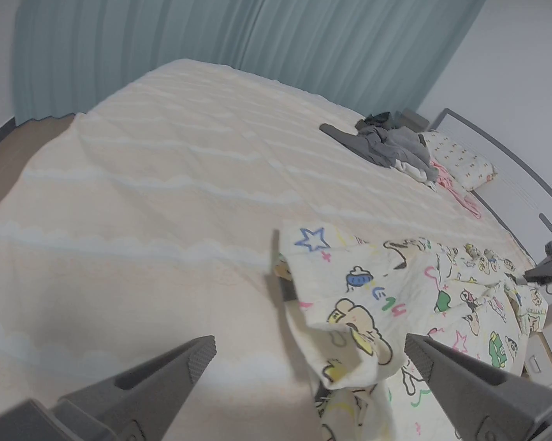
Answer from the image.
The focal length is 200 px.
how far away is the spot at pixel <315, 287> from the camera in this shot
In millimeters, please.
About 116 millimeters from the camera.
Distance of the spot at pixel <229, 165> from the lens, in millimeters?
Estimated at 234 millimeters.
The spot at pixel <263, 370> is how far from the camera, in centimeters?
Maybe 9.2 centimeters.
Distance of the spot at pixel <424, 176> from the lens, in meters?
I'd say 0.490 meters.
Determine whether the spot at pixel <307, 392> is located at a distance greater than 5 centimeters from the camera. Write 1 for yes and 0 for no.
1
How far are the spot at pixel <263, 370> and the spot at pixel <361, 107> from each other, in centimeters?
Looks like 196.5 centimeters.
